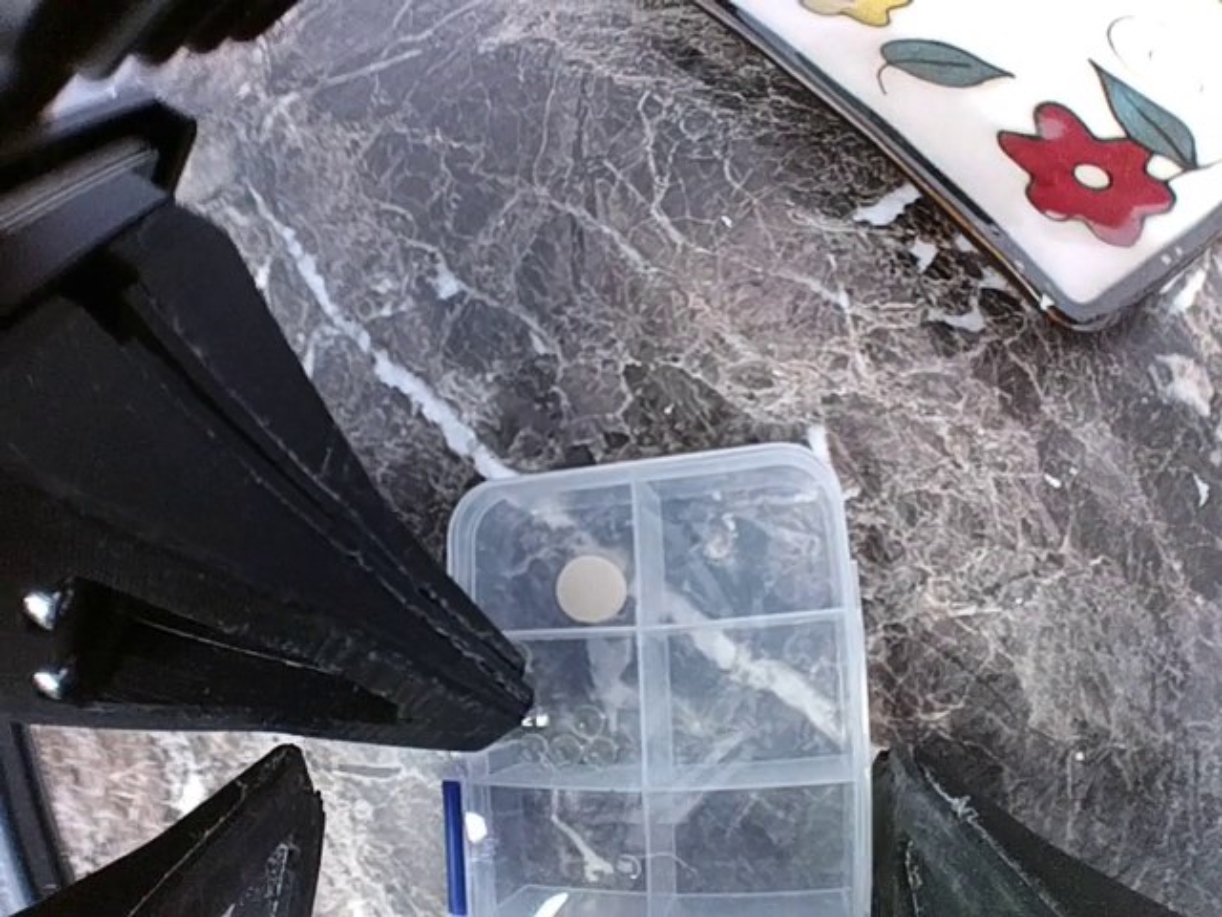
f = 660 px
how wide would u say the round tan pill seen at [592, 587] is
roughly 14 millimeters

